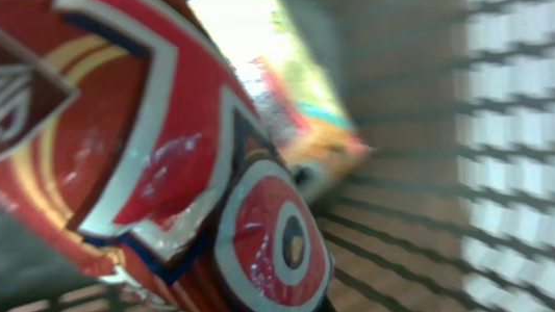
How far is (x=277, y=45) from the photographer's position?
0.293 m

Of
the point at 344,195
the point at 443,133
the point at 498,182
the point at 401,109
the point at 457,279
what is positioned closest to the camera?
the point at 457,279

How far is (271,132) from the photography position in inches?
11.77

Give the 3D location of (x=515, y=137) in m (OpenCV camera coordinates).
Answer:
(0.170, -0.013, 0.243)

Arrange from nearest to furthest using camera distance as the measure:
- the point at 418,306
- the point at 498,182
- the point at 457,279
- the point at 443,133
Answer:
the point at 418,306 < the point at 457,279 < the point at 498,182 < the point at 443,133

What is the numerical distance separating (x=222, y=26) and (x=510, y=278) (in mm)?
277

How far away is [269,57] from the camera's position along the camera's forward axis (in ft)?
0.958

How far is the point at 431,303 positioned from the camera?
0.688 feet

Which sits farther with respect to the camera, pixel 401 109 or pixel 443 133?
pixel 401 109

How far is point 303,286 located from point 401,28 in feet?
0.966

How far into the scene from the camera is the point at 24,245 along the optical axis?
0.235 m

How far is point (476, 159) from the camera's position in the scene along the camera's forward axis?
26.7cm

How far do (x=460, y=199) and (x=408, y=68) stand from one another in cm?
12.1

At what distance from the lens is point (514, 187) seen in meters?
0.247

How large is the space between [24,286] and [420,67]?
1.157 ft

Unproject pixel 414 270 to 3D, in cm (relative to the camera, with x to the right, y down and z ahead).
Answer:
(10.0, 8.4, 24.5)

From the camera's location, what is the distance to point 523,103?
0.236 meters

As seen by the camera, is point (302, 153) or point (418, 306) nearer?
point (418, 306)

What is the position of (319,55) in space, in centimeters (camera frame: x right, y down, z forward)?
(4.4, -10.6, 36.2)

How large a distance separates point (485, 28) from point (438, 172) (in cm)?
11.6

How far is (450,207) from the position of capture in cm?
28.4

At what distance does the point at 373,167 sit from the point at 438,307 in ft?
0.544

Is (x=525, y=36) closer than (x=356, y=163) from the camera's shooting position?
Yes
